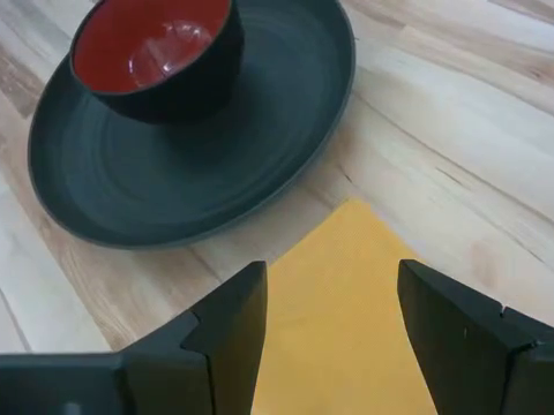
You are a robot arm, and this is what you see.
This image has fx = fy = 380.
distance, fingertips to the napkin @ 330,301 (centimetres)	9.1
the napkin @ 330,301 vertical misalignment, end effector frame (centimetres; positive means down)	5.8
